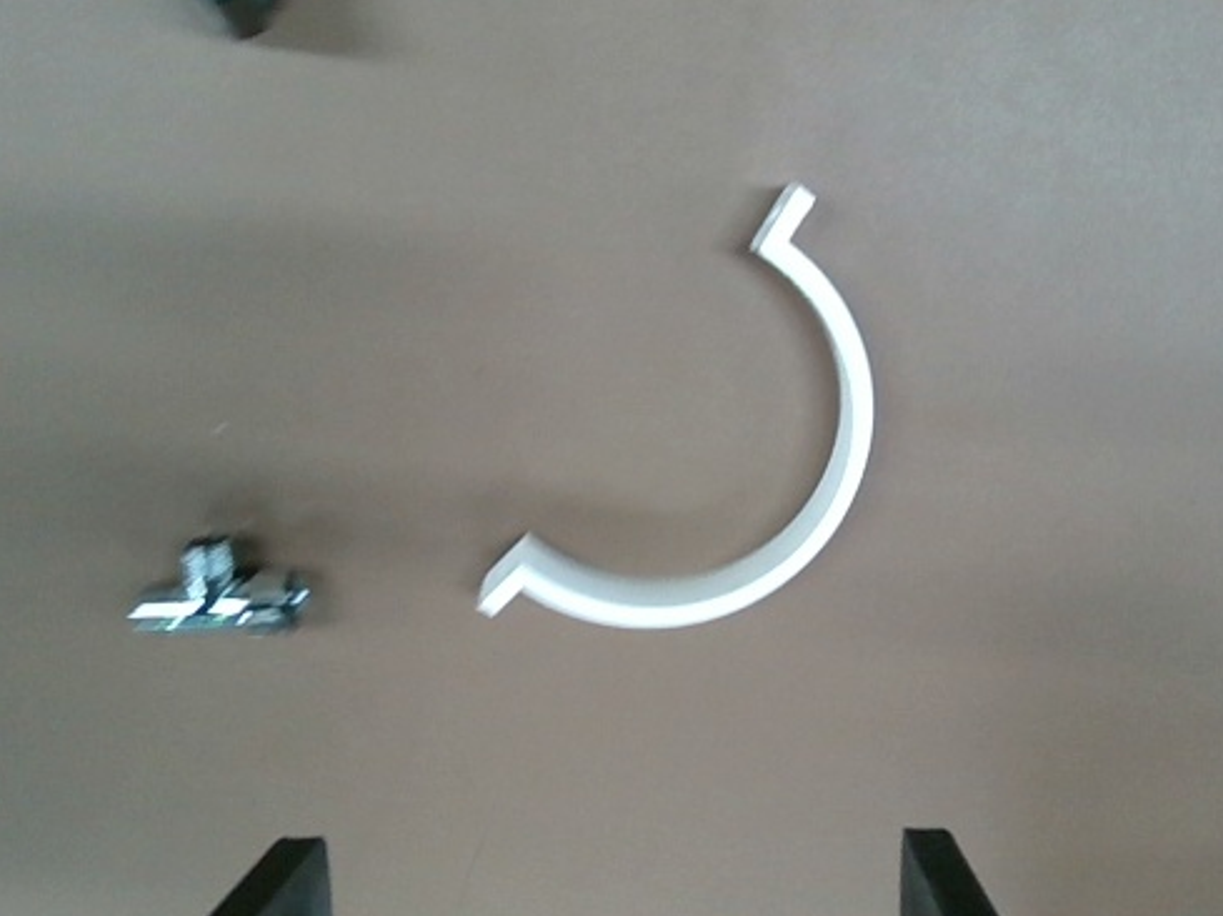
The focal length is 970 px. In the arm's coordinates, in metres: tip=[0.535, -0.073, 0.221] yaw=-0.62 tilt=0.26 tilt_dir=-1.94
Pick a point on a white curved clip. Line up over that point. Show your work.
White curved clip: pixel (586, 591)
Going straight down, the gripper lands at: (613, 455)
Error right in the image ≈ -0.013 m
Error up in the image ≈ -0.050 m
Image right, in the arm's axes = (cos(yaw), sin(yaw)) = (cos(-0.62), sin(-0.62)) = (0.814, -0.581)
Image up, in the arm's axes = (-sin(yaw), cos(yaw)) = (0.581, 0.814)
Move = error right × image right + error up × image up = -0.013 × (0.814, -0.581) + (-0.050) × (0.581, 0.814) = (-0.040, -0.033) m
Goal = tip + move = (0.535, -0.073) + (-0.040, -0.033) = (0.495, -0.106) m
Distance to move = √((-0.040)² + (-0.033)²) = 0.052 m
Already lined up (within 0.02 m)? 0.052 ≥ 0.02, so no
